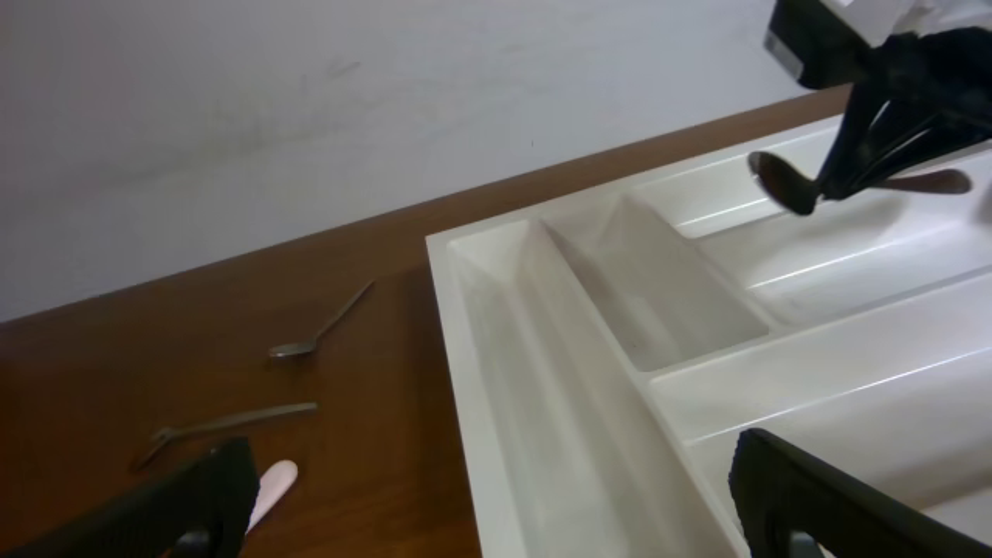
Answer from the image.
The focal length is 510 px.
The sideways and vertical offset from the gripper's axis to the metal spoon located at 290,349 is 17.5 cm left and 16.6 cm down.
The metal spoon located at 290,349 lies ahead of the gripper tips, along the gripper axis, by 28.3 cm.
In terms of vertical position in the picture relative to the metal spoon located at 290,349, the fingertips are further down.
